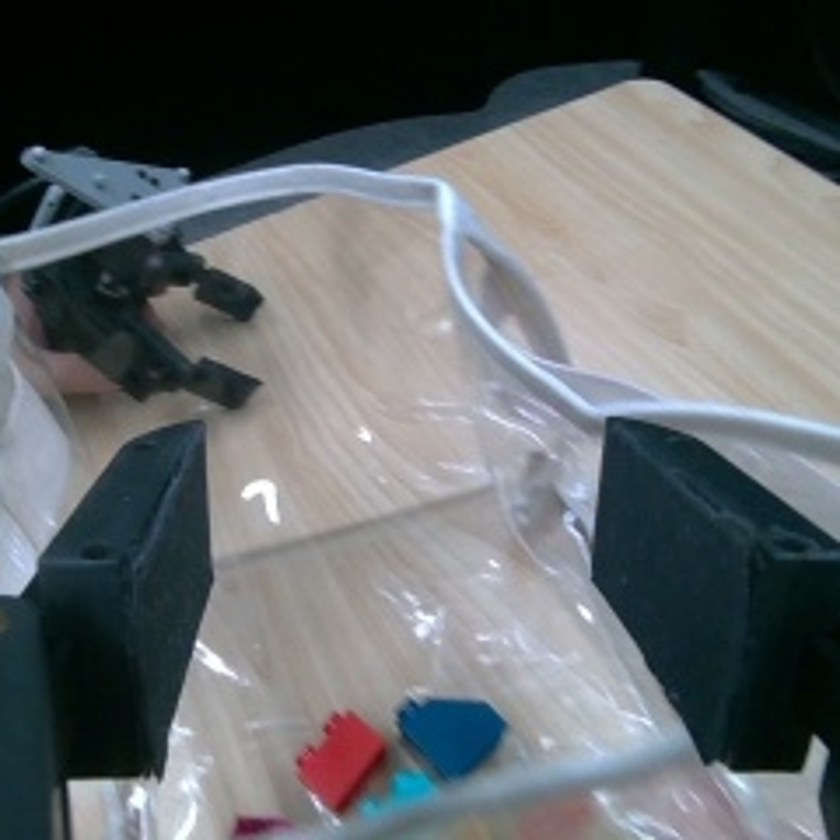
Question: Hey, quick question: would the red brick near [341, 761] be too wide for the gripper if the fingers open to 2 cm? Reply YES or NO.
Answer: YES

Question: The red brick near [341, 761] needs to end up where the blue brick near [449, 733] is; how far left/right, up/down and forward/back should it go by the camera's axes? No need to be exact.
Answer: right by 4 cm / up by 1 cm / back by 1 cm

